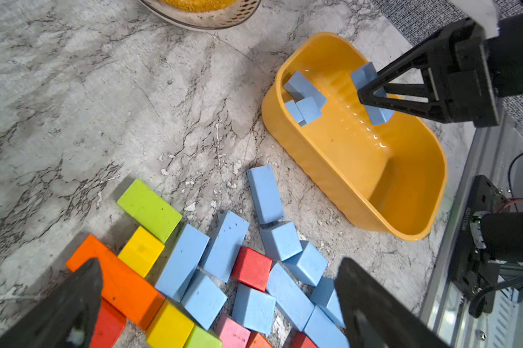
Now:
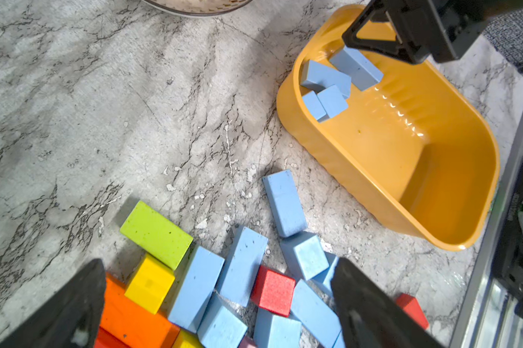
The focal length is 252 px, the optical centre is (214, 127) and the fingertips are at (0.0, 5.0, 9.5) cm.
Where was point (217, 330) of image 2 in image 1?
[200, 296]
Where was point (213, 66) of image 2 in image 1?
[208, 73]
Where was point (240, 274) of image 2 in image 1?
[223, 252]
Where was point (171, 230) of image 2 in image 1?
[163, 207]
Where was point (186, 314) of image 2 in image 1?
[171, 284]
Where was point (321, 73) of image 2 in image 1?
[300, 86]
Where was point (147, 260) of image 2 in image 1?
[140, 228]
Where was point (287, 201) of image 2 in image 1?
[268, 192]
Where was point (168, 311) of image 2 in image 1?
[155, 280]
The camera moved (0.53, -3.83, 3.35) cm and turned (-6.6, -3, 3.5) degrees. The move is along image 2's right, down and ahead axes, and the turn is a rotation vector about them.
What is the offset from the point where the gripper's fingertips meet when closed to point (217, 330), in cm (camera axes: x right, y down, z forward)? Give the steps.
Same point in image 1: (200, 296)
Lens distortion: small
Without the rotation = (200, 296) rotated by (6.6, 3, -3.5) degrees = (223, 257)
Parallax in y = 257 − 330 = -73 px
Pixels from centre = 257 − 127 = 130 px
Depth = (focal length × move down − pixels from centre × move ahead) / parallax = (252 × (-3.83) − 130 × 3.35) / (-73) = (-965.16 − 435.5) / (-73) = -1400.66 / (-73) = 19.2 cm
Right of the camera ≈ 0.2 cm
Down from the camera ≈ 14.5 cm
Offset = (right, down, depth) − fingertips = (0.2, 14.5, 19.2) − (0.0, 5.0, 9.5) = (0.2, 9.5, 9.7) cm
Between the fingers? no
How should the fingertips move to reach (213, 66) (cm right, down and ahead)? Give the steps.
Same point in image 1: (208, 73)
Lens distortion: small
Without the rotation = (208, 73) rotated by (6.6, 3, -3.5) degrees = (217, 42)
Parallax in y = 42 − 66 = -24 px
Pixels from centre = 42 − 127 = -85 px
Depth = (focal length × move down − pixels from centre × move ahead) / parallax = (252 × (-3.83) − (-85) × 3.35) / (-24) = (-965.16 − (-284.75)) / (-24) = -680.41 / (-24) = 28.4 cm
Right of the camera ≈ -0.1 cm
Down from the camera ≈ -6.4 cm
Offset = (right, down, depth) − fingertips = (-0.1, -6.4, 28.4) − (0.0, 5.0, 9.5) = (-0.1, -11.4, 18.9) cm
Between the fingers? no
